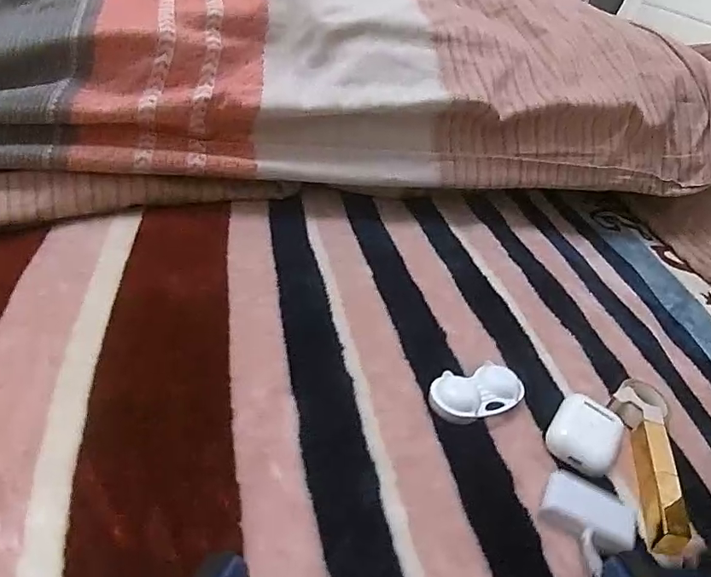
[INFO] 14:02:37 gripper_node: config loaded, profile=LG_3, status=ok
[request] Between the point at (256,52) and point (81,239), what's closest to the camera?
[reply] point (81,239)
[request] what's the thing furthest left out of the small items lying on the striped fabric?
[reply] white double-cup contact lens case
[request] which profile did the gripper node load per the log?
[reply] The gripper node loaded profile LG_3.
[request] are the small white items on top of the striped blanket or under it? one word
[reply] on
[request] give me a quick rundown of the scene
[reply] A plush striped blanket in pink, black, cream and dark red covers the surface, with a colour-blocked fabric lying across the top of the view. A few small items, mostly white plus one gold-coloured one, sit toward the lower right. Dark gripper tips just show at the bottom edge.
